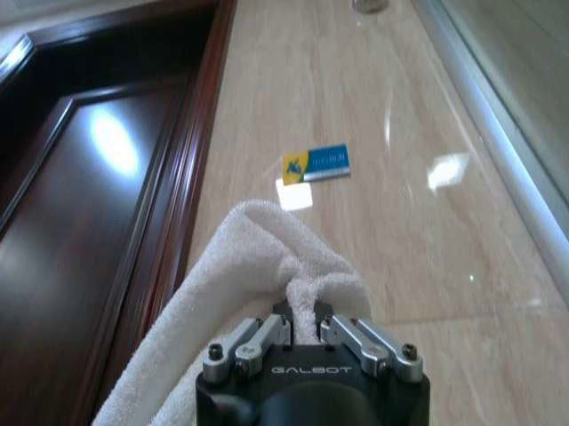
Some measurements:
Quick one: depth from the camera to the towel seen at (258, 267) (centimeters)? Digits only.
22.4
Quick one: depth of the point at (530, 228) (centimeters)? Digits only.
40.0
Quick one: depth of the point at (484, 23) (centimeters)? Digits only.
59.2
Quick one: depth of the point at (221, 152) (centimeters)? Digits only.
60.6
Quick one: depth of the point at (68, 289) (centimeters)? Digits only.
62.3
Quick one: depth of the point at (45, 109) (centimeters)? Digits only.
103.7
